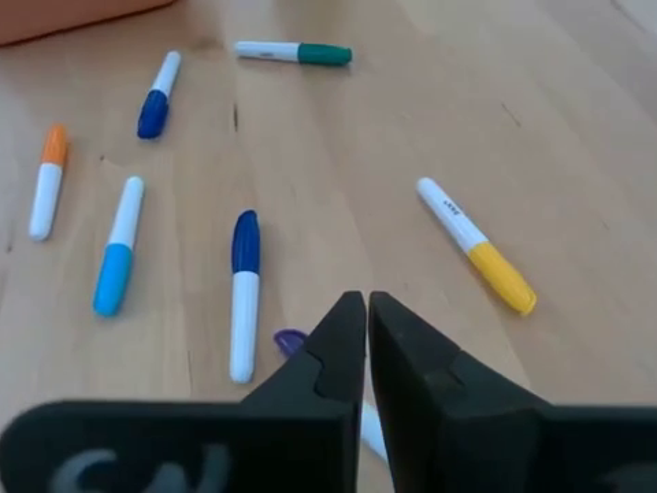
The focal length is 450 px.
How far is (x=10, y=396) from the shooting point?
7.81 inches

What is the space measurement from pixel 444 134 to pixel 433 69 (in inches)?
2.58

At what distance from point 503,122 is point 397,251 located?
116 millimetres

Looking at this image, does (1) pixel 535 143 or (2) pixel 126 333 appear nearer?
(2) pixel 126 333

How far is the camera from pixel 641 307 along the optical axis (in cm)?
20.0

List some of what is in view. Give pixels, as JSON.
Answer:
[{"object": "purple marker", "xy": [289, 340]}]

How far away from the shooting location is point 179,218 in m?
0.249

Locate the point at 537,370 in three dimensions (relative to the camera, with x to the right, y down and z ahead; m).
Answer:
(0.088, 0.052, 0.188)

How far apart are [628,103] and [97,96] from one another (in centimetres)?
35.4

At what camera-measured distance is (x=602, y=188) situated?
0.784 ft

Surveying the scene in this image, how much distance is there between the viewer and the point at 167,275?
0.228 metres

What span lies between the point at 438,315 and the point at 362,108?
0.490 ft

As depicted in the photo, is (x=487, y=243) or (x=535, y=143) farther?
(x=535, y=143)

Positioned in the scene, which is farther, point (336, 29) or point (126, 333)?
point (336, 29)

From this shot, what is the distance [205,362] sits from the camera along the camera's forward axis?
201 millimetres

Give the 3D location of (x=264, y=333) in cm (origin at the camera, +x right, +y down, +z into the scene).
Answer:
(-3.0, 4.0, 20.6)

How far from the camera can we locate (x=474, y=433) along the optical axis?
0.051 metres

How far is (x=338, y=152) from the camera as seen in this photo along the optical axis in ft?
0.878
